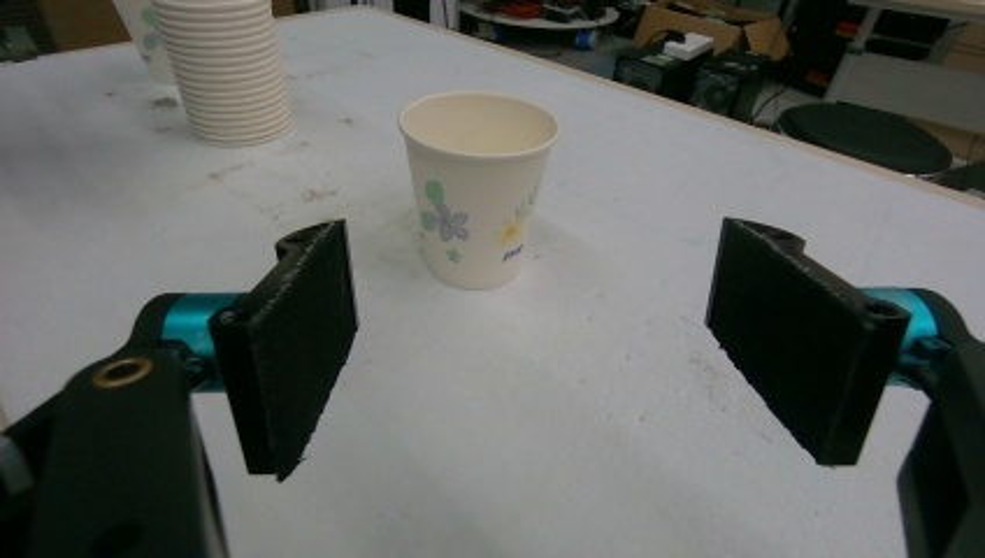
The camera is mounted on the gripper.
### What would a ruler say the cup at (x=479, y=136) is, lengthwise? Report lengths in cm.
The longest side of the cup at (x=479, y=136) is approximately 9.9 centimetres.

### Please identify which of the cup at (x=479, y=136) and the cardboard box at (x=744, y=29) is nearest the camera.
Of the cup at (x=479, y=136) and the cardboard box at (x=744, y=29), nearest the camera position is the cup.

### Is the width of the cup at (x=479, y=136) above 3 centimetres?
yes

